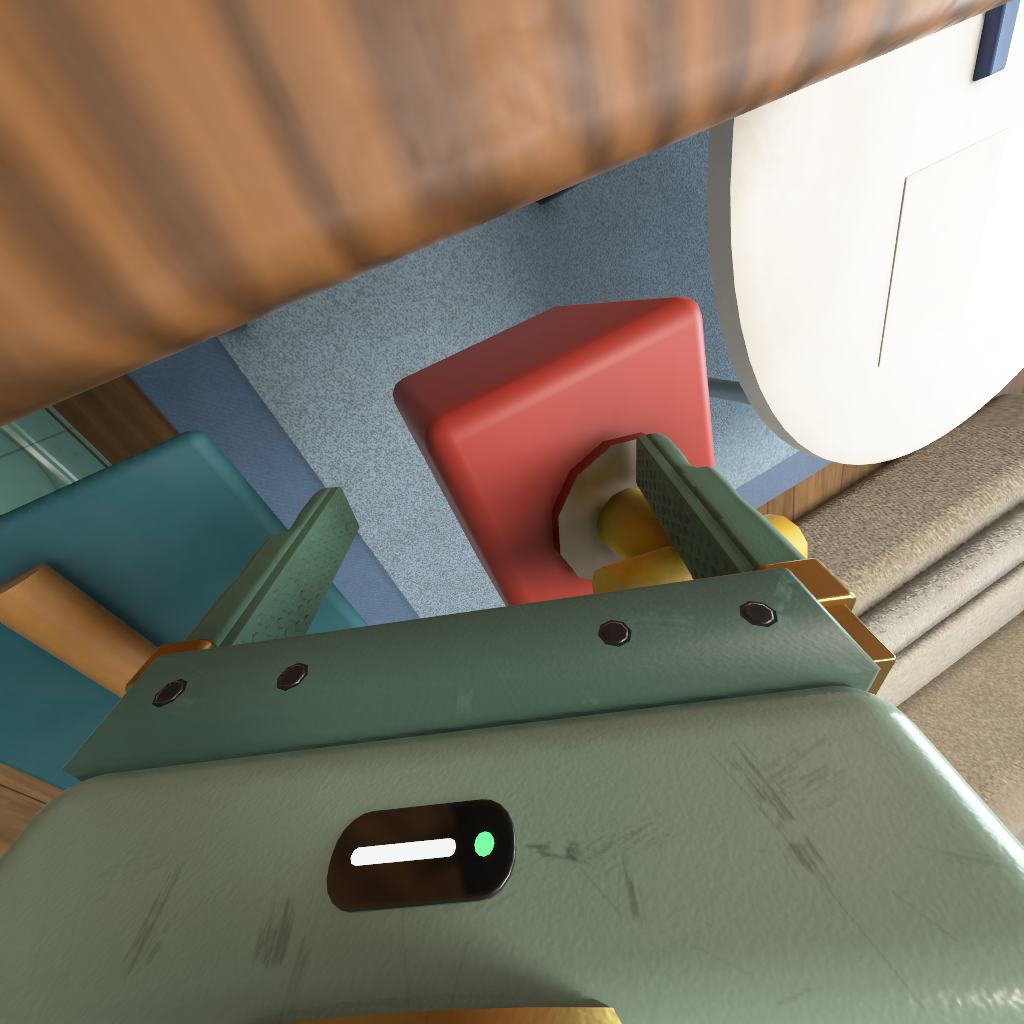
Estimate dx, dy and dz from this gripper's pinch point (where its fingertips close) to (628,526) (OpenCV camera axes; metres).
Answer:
(0.052, 0.016, -0.006)

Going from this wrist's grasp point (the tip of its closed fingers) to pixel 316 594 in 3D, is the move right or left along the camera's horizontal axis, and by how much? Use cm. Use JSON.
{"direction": "left", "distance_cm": 5.3}

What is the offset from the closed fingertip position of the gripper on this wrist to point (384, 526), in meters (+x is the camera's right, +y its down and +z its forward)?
(-0.318, 0.048, 0.862)

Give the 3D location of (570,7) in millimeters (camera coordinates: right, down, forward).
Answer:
(23, -197, 154)

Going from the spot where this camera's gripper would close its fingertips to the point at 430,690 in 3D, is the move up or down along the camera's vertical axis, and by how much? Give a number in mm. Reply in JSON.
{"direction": "down", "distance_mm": 36}

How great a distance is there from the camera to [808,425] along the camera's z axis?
0.66 meters

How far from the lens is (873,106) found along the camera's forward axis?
470 millimetres

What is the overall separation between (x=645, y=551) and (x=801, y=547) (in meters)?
0.05

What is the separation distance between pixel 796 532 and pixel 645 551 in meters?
0.05

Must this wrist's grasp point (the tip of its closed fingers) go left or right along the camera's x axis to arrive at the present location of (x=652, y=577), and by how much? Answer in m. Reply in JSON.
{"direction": "right", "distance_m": 0.050}

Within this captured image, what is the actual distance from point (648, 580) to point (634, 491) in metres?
0.05

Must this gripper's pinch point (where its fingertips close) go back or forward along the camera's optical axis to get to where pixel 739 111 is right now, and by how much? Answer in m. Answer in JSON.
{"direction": "forward", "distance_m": 0.058}

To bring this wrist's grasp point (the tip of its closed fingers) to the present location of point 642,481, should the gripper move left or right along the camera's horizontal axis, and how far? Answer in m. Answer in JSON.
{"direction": "right", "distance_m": 0.055}

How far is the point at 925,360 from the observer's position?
705 mm

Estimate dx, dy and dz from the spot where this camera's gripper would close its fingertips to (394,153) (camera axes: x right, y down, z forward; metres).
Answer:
(-0.037, -0.128, 0.001)

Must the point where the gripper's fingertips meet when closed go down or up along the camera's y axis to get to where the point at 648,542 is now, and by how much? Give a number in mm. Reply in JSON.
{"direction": "down", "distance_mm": 21}

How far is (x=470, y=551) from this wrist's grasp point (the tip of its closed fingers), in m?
1.00

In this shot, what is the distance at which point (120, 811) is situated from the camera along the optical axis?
4.8 cm

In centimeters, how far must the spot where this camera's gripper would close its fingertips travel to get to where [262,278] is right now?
12.2

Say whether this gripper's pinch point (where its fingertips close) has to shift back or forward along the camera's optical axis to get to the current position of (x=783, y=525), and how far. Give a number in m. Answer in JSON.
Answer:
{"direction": "back", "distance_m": 0.018}
